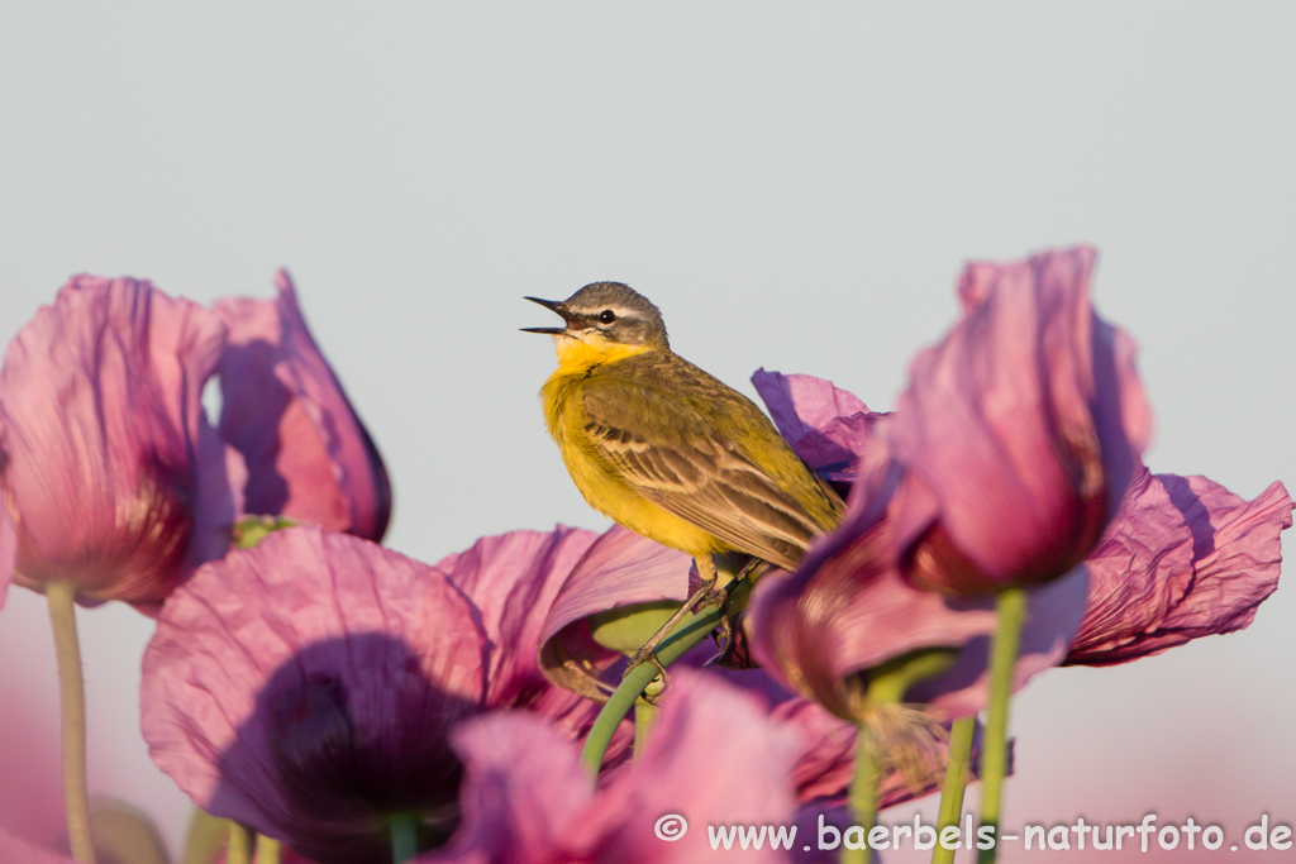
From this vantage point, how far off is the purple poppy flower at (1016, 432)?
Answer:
Roughly 464 millimetres.
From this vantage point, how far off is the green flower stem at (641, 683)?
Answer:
Roughly 516 millimetres.
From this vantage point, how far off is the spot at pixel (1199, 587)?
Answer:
Roughly 603 millimetres.
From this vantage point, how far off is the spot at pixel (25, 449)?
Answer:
Roughly 554 millimetres.
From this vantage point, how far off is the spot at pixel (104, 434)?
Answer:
Roughly 561 millimetres.
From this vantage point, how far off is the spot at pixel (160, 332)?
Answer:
Roughly 577 millimetres.
